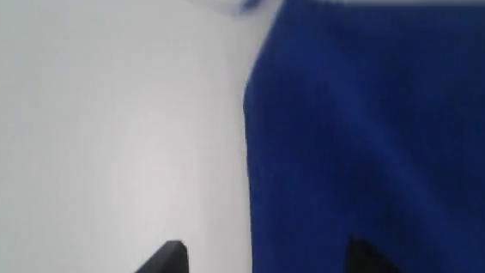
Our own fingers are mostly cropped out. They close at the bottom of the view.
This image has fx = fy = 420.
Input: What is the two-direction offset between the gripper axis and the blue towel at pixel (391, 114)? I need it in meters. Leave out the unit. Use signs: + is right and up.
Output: +0.053, +0.027
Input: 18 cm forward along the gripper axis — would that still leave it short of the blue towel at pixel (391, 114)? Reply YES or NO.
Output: NO.
